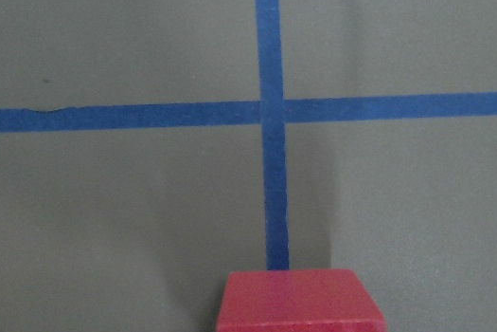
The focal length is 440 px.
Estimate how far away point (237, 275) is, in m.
0.171
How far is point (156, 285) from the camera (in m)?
0.193
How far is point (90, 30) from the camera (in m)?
0.186
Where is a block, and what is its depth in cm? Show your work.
Location: (319, 307)
Edge pixels: (221, 307), (378, 307)
Span in the image = 378 - 221 = 157 px
Real span: about 5.1 cm
Depth = focal length * real span / span in the image = 440 * 5.1 / 157 = 14.3 cm
